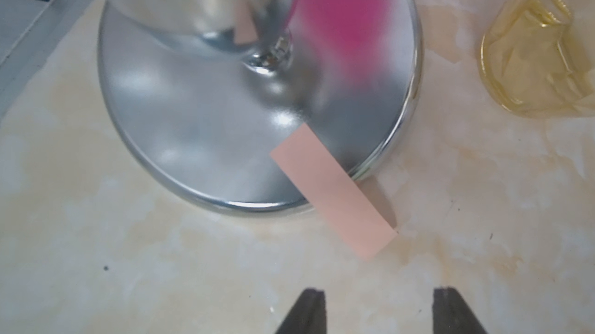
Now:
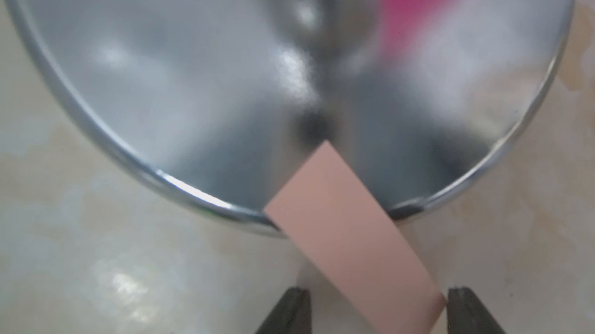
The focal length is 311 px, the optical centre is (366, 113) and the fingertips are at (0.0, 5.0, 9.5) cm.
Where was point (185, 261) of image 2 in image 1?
[246, 251]
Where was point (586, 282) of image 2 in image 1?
[512, 184]
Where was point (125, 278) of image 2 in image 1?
[215, 270]
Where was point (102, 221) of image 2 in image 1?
[193, 241]
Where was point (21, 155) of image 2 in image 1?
[143, 219]
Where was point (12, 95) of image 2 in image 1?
[131, 188]
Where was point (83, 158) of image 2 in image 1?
[174, 210]
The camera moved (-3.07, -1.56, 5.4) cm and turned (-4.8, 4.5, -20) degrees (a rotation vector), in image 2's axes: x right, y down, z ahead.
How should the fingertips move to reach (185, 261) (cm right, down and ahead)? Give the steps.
Match in image 1: (246, 251)
Lens distortion: small
Corrected for the turn = (246, 251) rotated by (4.8, -4.5, 20) degrees = (185, 173)
Shift in y = 173 - 261 = -88 px
Pixels from centre = 173 - 113 = 60 px
Depth = (focal length · move down - pixels from centre · move ahead) / shift = (311 · (-1.56) - 60 · 5.4) / (-88) = (-485.16 - 324) / (-88) = -809.16 / (-88) = 9.2 cm
Right of the camera ≈ -5.4 cm
Down from the camera ≈ 4.1 cm
From the fingertips = (right, down, depth) - fingertips = (-5.4, 4.1, 9.2) - (0.0, 5.0, 9.5) = (-5.4, -0.9, -0.3) cm
Would the fingertips close on that exact spot? no
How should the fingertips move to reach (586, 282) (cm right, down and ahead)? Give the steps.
Match in image 1: (512, 184)
Lens distortion: small
Corrected for the turn = (512, 184) rotated by (4.8, -4.5, 20) degrees = (454, 195)
Shift in x = 454 - 586 = -132 px
Pixels from centre = 454 - 366 = 88 px
Depth = (focal length · move right - pixels from centre · move ahead) / shift = (311 · (-3.07) - 88 · 5.4) / (-132) = (-954.77 - 475.2) / (-132) = -1429.97 / (-132) = 10.8 cm
Right of the camera ≈ 7.6 cm
Down from the camera ≈ 5.5 cm
From the fingertips = (right, down, depth) - fingertips = (7.6, 5.5, 10.8) - (0.0, 5.0, 9.5) = (7.6, 0.5, 1.3) cm
Would the fingertips close on that exact spot? no
